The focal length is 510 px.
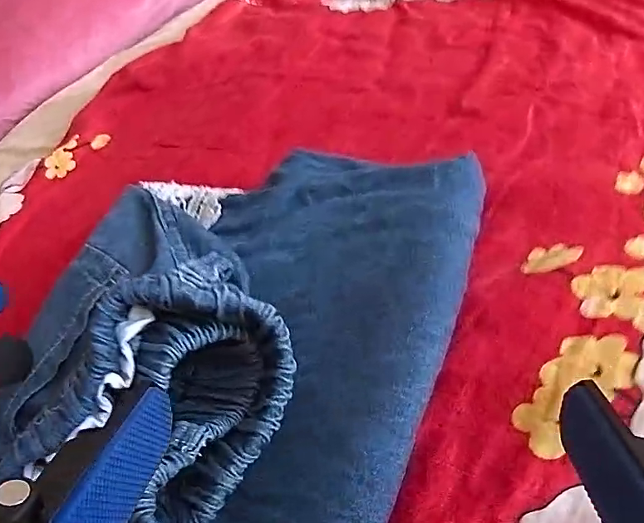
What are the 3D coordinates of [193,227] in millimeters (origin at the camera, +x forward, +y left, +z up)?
(213, 55, 14)

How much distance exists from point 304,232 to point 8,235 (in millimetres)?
283

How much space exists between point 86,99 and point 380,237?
0.516 metres

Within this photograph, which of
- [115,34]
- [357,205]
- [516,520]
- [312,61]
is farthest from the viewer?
[115,34]

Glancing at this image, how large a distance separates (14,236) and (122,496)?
336 millimetres

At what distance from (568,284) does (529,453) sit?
62 millimetres

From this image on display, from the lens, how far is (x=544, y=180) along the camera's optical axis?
0.686 ft

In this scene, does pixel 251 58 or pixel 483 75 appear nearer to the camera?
pixel 483 75

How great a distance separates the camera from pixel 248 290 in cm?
19.3

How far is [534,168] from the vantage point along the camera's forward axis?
216 mm

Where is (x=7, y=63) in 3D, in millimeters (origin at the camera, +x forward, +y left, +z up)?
(597, 460, 280)

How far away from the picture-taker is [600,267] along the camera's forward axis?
16.6cm

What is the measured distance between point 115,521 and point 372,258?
123 mm

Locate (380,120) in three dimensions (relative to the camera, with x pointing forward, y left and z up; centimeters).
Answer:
(27.8, -3.2, 7.9)

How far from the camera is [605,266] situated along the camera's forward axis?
167mm

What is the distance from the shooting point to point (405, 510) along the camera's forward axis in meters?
0.141

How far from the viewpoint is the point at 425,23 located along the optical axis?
33.9 cm

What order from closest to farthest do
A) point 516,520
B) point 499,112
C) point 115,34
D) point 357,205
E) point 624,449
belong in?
point 624,449, point 516,520, point 357,205, point 499,112, point 115,34

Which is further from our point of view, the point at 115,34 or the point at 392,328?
the point at 115,34

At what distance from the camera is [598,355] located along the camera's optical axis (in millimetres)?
143

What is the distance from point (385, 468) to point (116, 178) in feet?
0.952

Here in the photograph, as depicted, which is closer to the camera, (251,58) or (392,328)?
(392,328)

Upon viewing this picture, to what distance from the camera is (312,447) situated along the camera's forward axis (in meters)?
0.153
